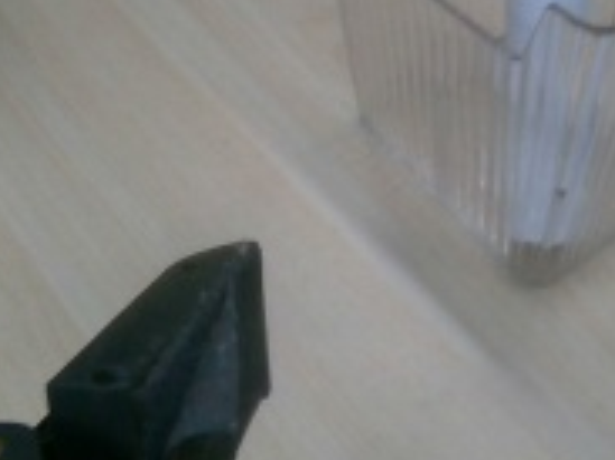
[request] Work out which of point column 415, row 324 and point column 287, row 52 is closer to the camera.
[reply] point column 415, row 324
[request] What is the true 3D distance from point column 287, row 52 to point column 415, row 324?
[reply] 13.2 cm
[request] From this vantage point, how far off is point column 519, row 377?
[reply] 20.5 cm
[request] Please verify whether the lens is less than 41 cm from point column 488, row 347.
[reply] yep
[request] If I'm looking through this camera, how far away is point column 499, row 411?
[reply] 20.1 cm
[request] Point column 384, row 438 or point column 307, row 263: which one is nearer the camera?
[reply] point column 384, row 438
[request] Report the point-to-point distance between point column 384, row 438 and point column 488, row 347.
[reply] 4.1 cm
